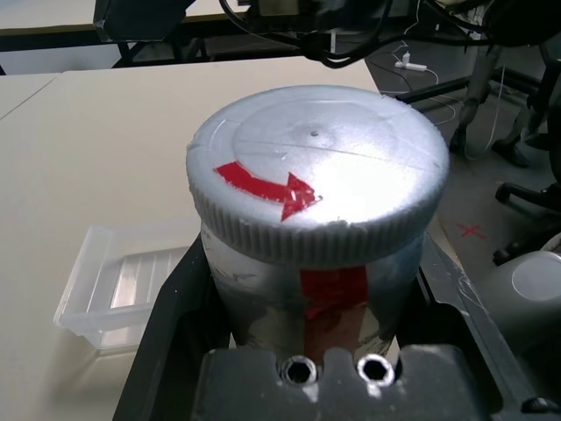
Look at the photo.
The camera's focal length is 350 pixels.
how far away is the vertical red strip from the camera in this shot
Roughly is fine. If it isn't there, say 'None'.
7 cm.
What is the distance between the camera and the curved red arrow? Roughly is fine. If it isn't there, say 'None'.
7 cm.
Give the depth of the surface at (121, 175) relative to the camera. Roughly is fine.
38 cm.
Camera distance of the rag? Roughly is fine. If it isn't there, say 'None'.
None
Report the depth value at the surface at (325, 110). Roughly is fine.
9 cm.
